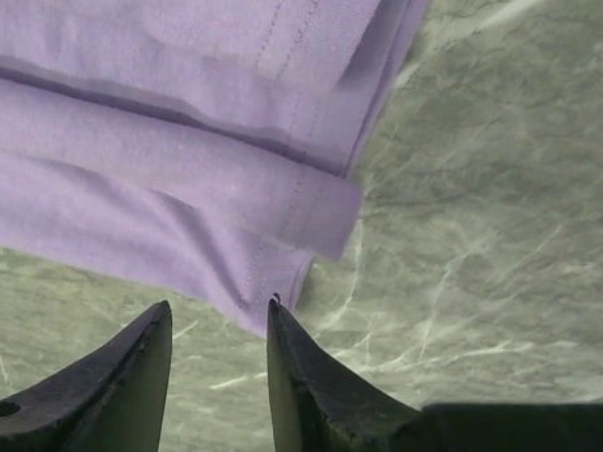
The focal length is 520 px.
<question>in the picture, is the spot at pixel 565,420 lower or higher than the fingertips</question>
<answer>The spot at pixel 565,420 is lower in the picture.</answer>
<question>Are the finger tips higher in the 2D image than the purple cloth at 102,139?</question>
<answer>No.</answer>
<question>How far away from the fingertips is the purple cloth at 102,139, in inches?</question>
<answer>The Euclidean distance from the gripper fingertips to the purple cloth at 102,139 is 2.5 inches.</answer>
